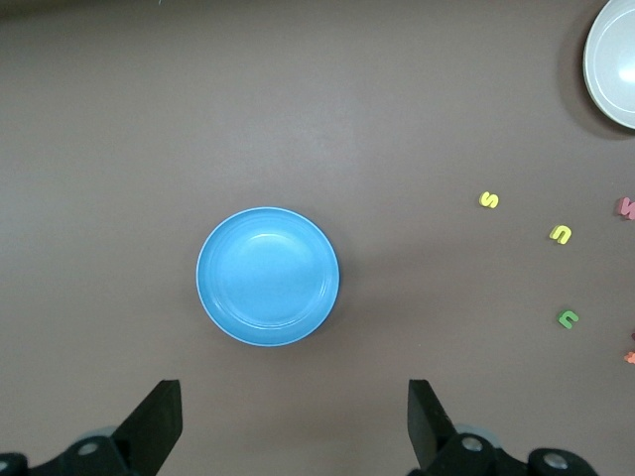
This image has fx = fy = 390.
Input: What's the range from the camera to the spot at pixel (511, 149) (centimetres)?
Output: About 54.2 centimetres
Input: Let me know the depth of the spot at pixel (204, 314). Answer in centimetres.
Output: About 56.3 centimetres
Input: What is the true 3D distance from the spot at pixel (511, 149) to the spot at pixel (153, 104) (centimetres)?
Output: About 50.5 centimetres
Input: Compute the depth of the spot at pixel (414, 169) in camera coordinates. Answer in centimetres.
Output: About 54.4 centimetres
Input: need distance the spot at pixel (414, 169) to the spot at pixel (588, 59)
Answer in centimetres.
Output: About 26.9 centimetres
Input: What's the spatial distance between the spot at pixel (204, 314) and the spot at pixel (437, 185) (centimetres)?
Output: About 38.4 centimetres
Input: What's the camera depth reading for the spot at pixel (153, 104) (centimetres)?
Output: About 52.7 centimetres
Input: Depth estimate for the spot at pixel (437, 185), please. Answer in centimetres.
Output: About 54.7 centimetres
